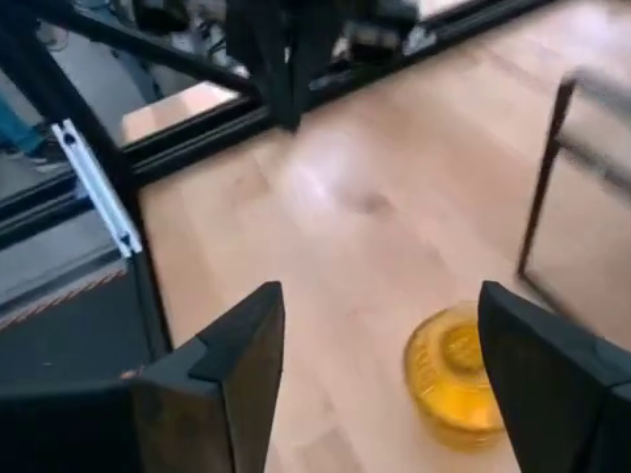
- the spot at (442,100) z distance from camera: 53cm.
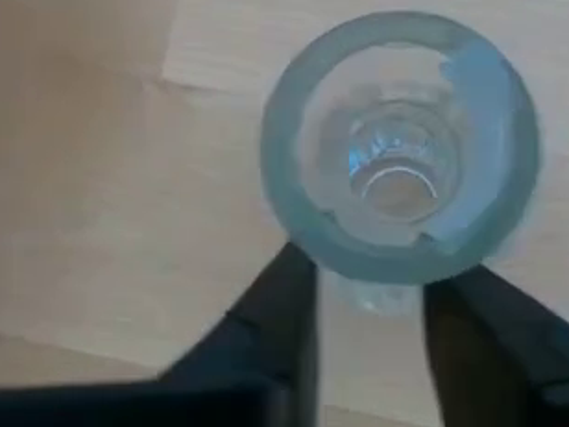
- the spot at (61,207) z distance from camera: 20cm.
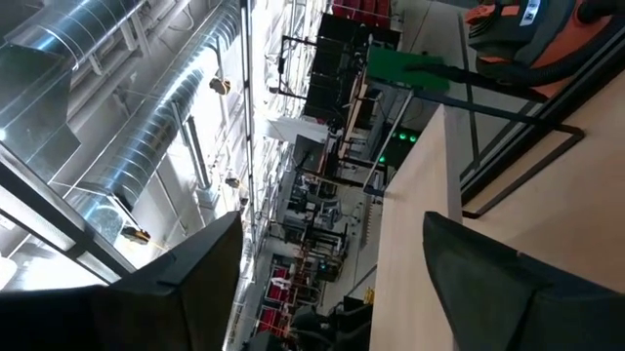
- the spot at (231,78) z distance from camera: 376cm.
